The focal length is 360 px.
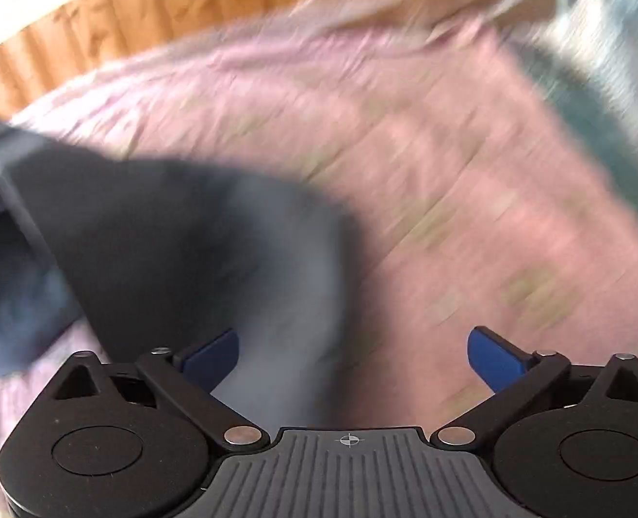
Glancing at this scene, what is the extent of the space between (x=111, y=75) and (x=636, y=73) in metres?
0.85

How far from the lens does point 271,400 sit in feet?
0.73

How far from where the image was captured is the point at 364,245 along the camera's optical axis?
0.30 metres

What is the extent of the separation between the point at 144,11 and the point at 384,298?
55.8 cm

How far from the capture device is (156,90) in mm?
496

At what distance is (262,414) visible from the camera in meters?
0.22

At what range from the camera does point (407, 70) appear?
46.8cm

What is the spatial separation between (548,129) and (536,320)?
0.906 feet

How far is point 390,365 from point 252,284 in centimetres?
11.7

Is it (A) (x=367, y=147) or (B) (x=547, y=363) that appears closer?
(B) (x=547, y=363)

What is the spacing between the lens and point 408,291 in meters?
0.27

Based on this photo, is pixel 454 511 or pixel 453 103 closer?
pixel 454 511

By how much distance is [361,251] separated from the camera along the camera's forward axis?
29.4 cm

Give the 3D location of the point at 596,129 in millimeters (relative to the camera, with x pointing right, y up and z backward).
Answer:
(377, 182, -367)

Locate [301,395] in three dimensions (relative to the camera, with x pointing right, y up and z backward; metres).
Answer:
(-0.013, -0.088, -0.224)

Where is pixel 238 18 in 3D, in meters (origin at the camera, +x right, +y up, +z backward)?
(-0.134, 0.373, -0.467)

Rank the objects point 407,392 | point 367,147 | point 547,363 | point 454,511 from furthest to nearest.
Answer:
point 367,147
point 407,392
point 547,363
point 454,511

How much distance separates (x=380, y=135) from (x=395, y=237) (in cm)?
14.4

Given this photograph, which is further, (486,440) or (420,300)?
(420,300)

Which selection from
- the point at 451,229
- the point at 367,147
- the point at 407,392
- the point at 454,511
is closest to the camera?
the point at 454,511

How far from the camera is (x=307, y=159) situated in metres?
0.37

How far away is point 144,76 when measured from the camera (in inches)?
19.78

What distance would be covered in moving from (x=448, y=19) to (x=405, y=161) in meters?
0.33
